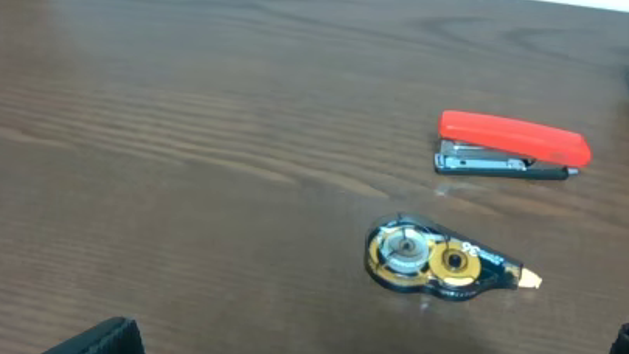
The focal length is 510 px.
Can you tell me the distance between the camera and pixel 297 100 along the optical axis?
0.408m

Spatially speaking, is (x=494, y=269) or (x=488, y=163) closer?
(x=494, y=269)

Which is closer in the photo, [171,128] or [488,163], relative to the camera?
[488,163]

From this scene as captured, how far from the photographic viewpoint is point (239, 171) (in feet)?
1.138

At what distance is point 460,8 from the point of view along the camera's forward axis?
1.738ft

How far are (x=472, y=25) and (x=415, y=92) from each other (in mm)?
144

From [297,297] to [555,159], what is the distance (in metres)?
0.189

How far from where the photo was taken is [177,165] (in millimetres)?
352

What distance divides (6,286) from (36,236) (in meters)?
0.034

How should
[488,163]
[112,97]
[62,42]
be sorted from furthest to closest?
1. [62,42]
2. [112,97]
3. [488,163]

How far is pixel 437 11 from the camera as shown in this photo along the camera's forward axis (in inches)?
20.60

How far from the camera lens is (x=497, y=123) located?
0.323 m

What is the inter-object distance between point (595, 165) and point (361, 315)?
21.0 centimetres

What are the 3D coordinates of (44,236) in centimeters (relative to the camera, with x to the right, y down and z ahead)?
(-15.5, 3.4, 31.0)

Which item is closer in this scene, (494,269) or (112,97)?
(494,269)

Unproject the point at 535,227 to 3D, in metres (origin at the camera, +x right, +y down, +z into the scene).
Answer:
(0.138, 0.032, 0.302)

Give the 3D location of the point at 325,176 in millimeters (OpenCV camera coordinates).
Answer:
(8, -1, 341)

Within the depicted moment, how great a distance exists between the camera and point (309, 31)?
1.613 feet

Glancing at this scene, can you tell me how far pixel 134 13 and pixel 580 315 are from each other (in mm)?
477

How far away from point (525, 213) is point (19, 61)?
16.85 inches

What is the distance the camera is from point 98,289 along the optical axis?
28.2cm

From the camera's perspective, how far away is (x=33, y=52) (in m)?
0.466

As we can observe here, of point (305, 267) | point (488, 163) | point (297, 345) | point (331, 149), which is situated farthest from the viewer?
point (331, 149)
